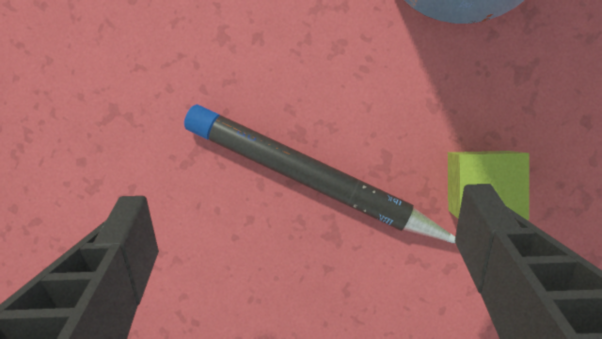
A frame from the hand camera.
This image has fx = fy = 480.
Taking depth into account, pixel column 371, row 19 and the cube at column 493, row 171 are 7.6 centimeters apart.
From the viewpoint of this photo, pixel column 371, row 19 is 19.1 centimeters away.
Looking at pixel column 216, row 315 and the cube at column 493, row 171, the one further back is pixel column 216, row 315.
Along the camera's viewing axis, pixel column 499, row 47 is 18.6 centimeters out.
